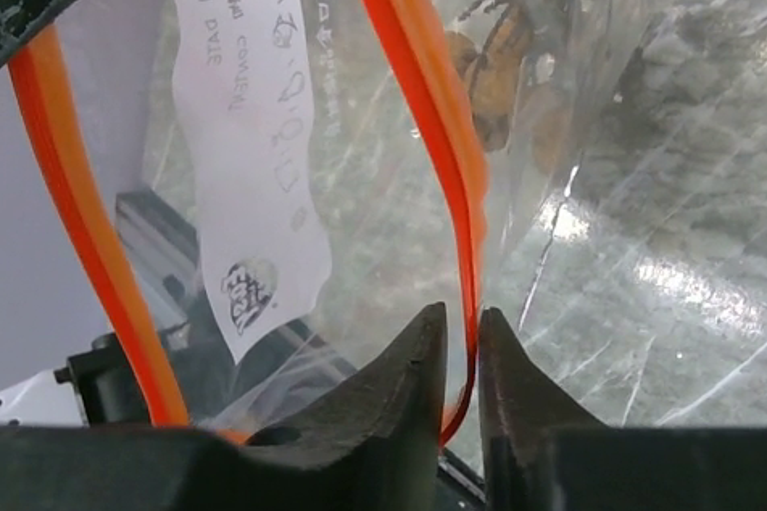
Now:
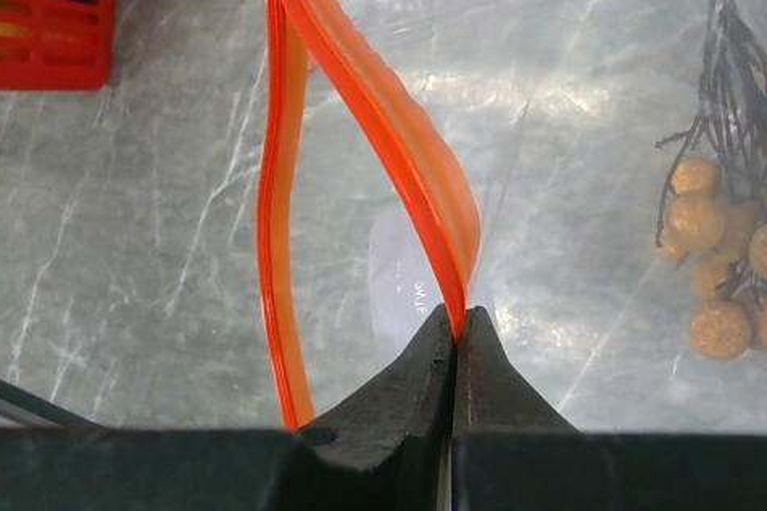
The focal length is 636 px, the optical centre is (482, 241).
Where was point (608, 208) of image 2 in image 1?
out of view
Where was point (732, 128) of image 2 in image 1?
out of view
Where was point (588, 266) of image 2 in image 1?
out of view
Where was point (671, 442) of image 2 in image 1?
on the gripper
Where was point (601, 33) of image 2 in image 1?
out of view
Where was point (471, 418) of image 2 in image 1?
on the gripper
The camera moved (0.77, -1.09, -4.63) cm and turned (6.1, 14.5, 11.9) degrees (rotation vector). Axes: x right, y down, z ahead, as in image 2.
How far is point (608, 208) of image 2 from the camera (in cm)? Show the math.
Same point in image 1: out of view, so can't triangulate
Depth by eye ≈ 34.8 cm
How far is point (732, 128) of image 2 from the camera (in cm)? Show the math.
Same point in image 1: out of view, so can't triangulate
Depth by eye ≈ 32.0 cm
